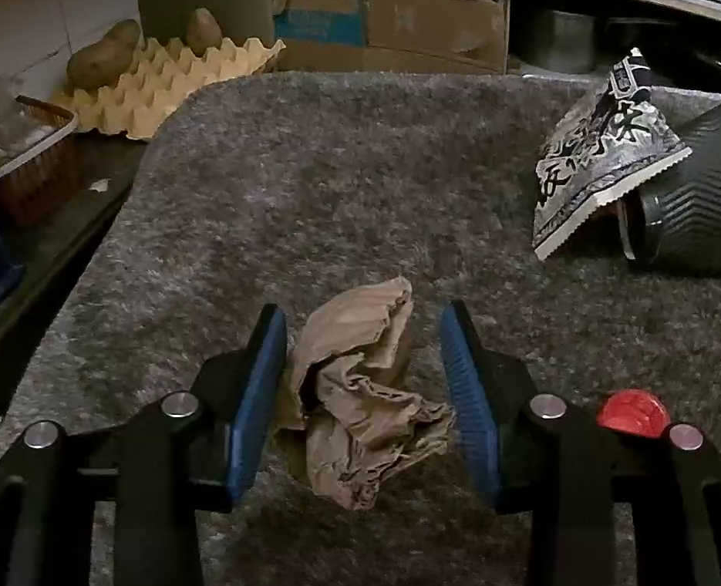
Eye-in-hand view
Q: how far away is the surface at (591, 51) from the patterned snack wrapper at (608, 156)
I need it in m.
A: Estimated: 0.732 metres.
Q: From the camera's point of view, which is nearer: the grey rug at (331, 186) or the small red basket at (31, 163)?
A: The grey rug is nearer.
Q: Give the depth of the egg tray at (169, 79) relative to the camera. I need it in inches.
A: Maybe 22.2 inches.
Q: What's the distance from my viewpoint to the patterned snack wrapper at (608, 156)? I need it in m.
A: Its depth is about 0.192 metres.
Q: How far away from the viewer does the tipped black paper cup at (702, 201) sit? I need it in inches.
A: 7.1 inches from the camera.
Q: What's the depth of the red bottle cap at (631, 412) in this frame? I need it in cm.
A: The camera is 15.7 centimetres from the red bottle cap at (631, 412).
